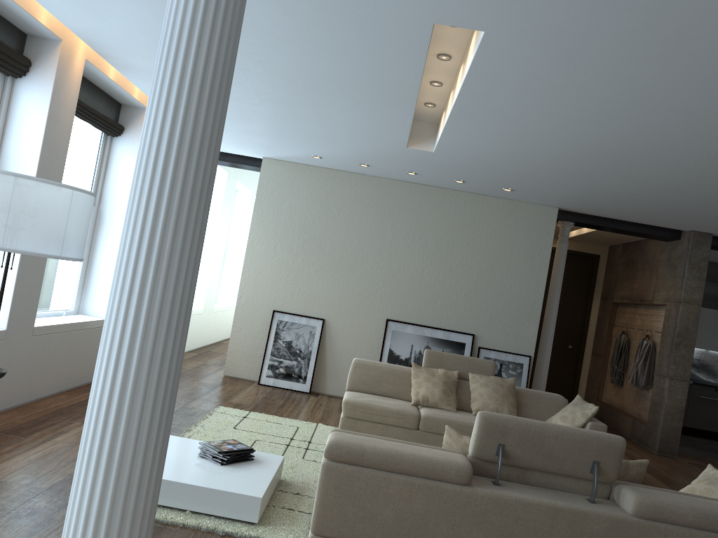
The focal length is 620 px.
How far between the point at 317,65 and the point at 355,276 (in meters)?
4.17

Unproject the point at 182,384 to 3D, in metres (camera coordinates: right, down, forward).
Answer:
(-2.07, 1.36, 7.31)

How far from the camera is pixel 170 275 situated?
1.26m

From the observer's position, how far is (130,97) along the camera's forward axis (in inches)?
252

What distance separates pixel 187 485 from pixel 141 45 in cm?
321

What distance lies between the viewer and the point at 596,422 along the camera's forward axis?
6038 mm

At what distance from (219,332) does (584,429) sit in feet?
30.9

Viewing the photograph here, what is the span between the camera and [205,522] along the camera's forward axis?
3502 millimetres

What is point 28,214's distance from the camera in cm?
293

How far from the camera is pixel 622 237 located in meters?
9.91

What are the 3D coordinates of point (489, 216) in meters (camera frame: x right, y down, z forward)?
(1.75, -0.70, 8.31)

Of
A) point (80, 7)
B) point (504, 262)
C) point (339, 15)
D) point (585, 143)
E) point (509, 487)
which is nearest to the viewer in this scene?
point (509, 487)

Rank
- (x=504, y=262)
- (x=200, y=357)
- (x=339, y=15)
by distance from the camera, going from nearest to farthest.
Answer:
(x=339, y=15) < (x=504, y=262) < (x=200, y=357)

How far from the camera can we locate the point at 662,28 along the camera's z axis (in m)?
3.06

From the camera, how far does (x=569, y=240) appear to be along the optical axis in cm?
1117

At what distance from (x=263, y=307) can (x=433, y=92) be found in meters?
4.02

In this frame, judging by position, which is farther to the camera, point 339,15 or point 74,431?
point 74,431

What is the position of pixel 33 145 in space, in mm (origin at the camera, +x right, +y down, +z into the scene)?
(-2567, -975, 4900)

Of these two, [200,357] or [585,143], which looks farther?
[200,357]

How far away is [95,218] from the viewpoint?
265 inches

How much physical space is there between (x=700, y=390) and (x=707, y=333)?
3.49ft

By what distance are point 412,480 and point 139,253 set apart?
2.27 m

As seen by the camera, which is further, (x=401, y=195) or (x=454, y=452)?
(x=401, y=195)
